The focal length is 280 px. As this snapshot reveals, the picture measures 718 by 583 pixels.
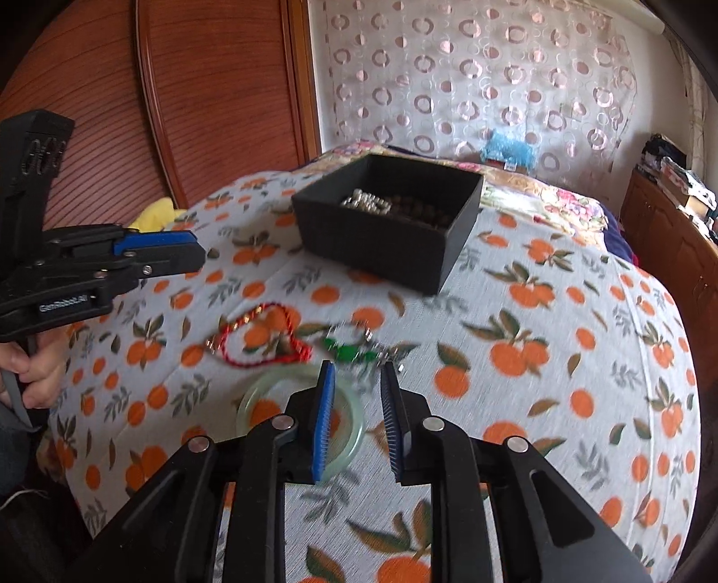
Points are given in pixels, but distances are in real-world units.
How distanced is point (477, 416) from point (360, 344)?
0.084 meters

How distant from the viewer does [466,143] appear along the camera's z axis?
1.633 m

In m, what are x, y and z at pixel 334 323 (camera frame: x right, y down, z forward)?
(-0.015, 0.014, 0.186)

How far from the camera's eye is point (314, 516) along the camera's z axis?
4.04 inches

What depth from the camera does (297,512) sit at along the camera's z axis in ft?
0.342

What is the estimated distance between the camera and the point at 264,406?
0.146 meters

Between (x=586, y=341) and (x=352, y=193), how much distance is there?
253 mm

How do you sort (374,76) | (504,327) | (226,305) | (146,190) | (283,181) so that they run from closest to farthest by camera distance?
(504,327), (226,305), (283,181), (146,190), (374,76)

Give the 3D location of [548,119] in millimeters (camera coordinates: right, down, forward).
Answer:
(1263, -1216, 1194)

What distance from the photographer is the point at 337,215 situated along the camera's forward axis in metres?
0.191

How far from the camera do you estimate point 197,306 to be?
208mm

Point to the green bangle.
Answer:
(251, 402)

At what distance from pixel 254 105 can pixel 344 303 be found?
1116mm

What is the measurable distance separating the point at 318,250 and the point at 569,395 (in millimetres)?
222

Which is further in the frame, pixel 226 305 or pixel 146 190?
pixel 146 190

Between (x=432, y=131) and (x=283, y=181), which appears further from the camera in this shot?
(x=432, y=131)

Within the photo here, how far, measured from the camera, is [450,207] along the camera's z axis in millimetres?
253

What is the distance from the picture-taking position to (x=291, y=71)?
2.991ft
